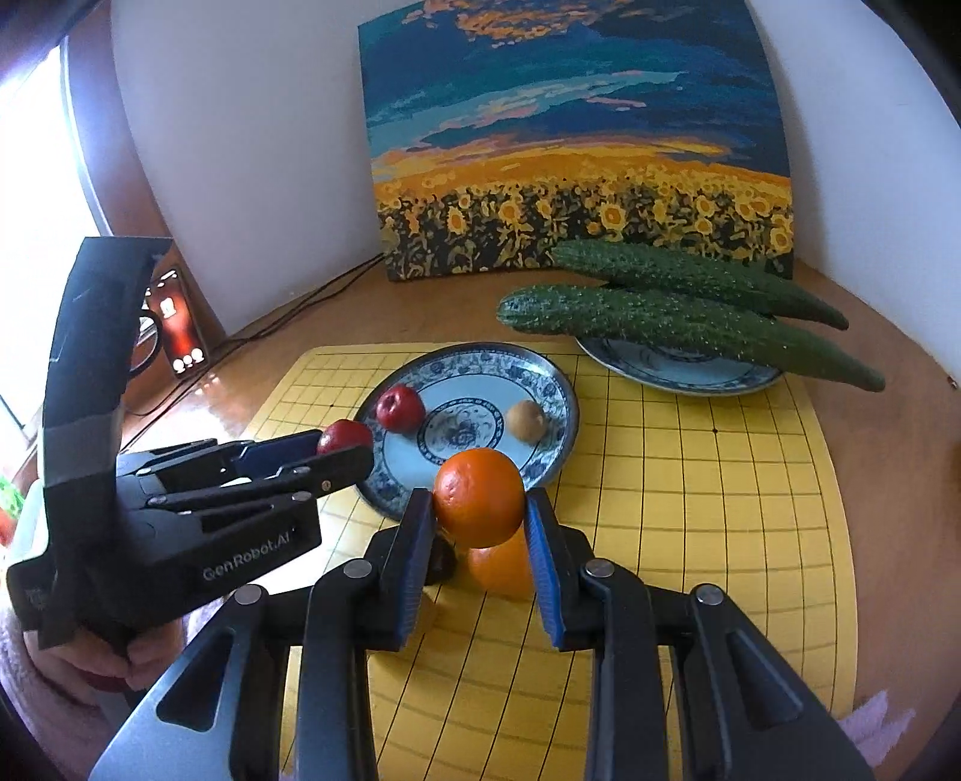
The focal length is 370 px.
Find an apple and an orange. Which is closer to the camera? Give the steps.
Apple: pixel (402, 413), depth: about 22.5 cm
Orange: pixel (478, 486), depth: about 11.2 cm
Depths: 11.2 < 22.5
Answer: orange
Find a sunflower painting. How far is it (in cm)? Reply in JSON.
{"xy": [522, 125], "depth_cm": 30.9}
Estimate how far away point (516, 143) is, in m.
0.321
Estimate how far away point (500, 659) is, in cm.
13.7
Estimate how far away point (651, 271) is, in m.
0.262
